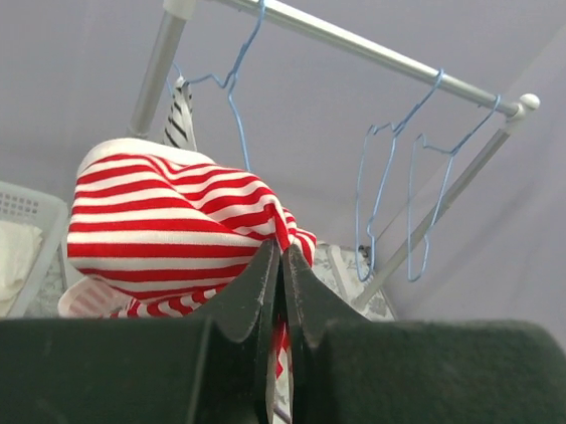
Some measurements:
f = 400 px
nearest to cam (the rail at pixel column 373, row 45|pixel column 479, row 34)	The rail at pixel column 373, row 45.
pixel column 255, row 130 camera distance	78 centimetres.
pixel column 80, row 221 distance to camera	14 centimetres.
d_depth(pixel column 379, row 295, pixel column 338, row 40)	61 centimetres.
